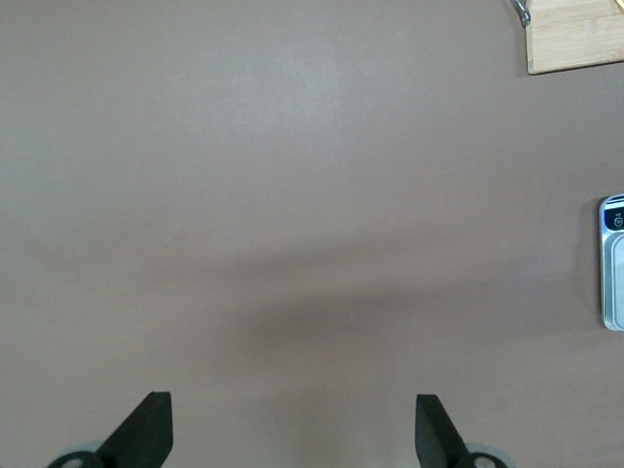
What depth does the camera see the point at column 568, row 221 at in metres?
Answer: 0.582 m
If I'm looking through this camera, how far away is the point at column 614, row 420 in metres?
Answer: 0.638 m
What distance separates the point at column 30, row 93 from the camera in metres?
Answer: 0.546 m
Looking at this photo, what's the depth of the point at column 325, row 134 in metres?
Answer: 0.558 m
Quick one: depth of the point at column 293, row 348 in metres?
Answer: 0.610 m
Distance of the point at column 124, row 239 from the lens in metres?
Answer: 0.581 m
